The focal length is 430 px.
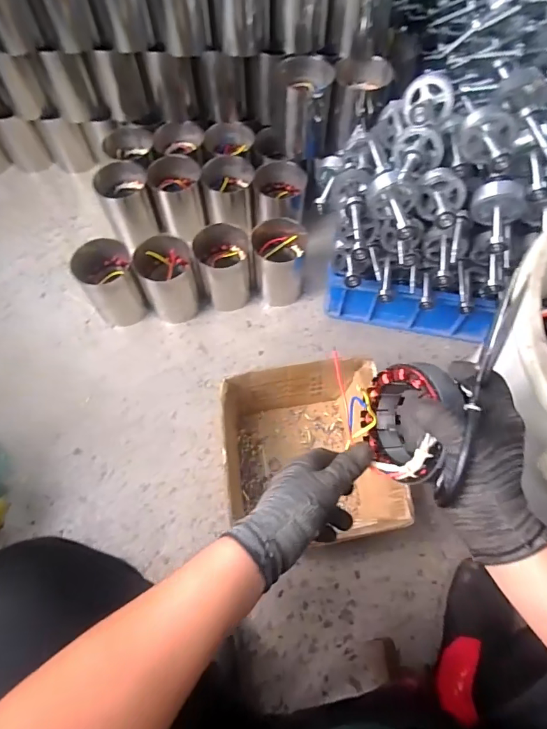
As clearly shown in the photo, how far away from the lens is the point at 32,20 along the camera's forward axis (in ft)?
2.900

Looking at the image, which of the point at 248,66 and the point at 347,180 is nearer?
the point at 347,180

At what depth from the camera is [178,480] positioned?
836 mm

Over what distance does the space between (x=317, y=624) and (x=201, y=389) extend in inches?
19.08

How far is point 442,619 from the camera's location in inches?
28.80

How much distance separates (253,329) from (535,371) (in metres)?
0.644

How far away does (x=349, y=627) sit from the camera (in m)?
0.738

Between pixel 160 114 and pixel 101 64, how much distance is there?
154mm

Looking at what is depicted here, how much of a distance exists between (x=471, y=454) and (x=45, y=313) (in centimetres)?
97.3

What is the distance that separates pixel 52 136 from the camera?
3.678 feet

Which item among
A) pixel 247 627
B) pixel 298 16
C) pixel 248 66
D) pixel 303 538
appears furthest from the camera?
pixel 248 66

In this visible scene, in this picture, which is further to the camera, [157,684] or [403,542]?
[403,542]

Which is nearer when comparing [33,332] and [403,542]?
[403,542]

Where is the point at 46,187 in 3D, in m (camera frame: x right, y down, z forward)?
(-0.631, -0.494, 1.201)

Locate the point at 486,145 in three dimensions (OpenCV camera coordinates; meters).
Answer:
(0.322, -0.331, 0.651)

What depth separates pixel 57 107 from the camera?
41.39 inches

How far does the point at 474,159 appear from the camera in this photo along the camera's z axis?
0.682 meters

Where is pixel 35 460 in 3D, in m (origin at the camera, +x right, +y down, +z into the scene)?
(-0.465, 0.187, 0.843)

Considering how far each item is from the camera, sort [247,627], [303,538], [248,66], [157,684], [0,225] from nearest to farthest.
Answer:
[157,684]
[303,538]
[247,627]
[248,66]
[0,225]

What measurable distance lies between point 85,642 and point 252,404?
0.564 meters

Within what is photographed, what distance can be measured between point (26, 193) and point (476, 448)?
4.345 ft

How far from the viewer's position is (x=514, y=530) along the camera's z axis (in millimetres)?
335

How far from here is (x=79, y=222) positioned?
1.129 metres
